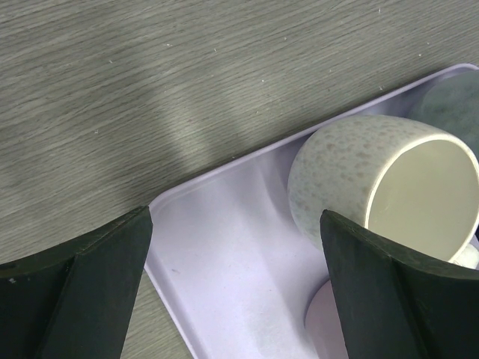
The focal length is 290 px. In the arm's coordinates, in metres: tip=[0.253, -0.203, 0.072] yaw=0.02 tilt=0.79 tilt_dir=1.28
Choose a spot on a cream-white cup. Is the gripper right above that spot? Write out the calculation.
Cream-white cup: pixel (400, 176)
Going straight down, the gripper lands at: (211, 194)
Error right in the picture ≈ 0.116 m
Error up in the picture ≈ 0.016 m
Picture right, in the arm's axes = (cos(yaw), sin(yaw)) = (cos(0.02), sin(0.02)) = (1.000, 0.020)
Picture up, in the arm's axes = (-sin(yaw), cos(yaw)) = (-0.020, 1.000)
Move = error right * picture right + error up * picture up = 0.116 * (1.000, 0.020) + 0.016 * (-0.020, 1.000) = (0.116, 0.018) m
Target = tip + move = (0.253, -0.203) + (0.116, 0.018) = (0.369, -0.185) m
Length of the move = sqrt(0.116^2 + 0.018^2) = 0.117 m
Lined up (within 0.02 m)? 0.117 >= 0.02, so no
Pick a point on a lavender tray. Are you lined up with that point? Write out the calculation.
Lavender tray: pixel (236, 276)
Going straight down, the gripper lands at: (211, 194)
Error right in the picture ≈ 0.020 m
Error up in the picture ≈ -0.064 m
Picture right, in the arm's axes = (cos(yaw), sin(yaw)) = (cos(0.02), sin(0.02)) = (1.000, 0.020)
Picture up, in the arm's axes = (-sin(yaw), cos(yaw)) = (-0.020, 1.000)
Move = error right * picture right + error up * picture up = 0.020 * (1.000, 0.020) + (-0.064) * (-0.020, 1.000) = (0.021, -0.064) m
Target = tip + move = (0.253, -0.203) + (0.021, -0.064) = (0.274, -0.267) m
Length of the move = sqrt(0.021^2 + (-0.064)^2) = 0.067 m
Lined up (within 0.02 m)? 0.067 >= 0.02, so no
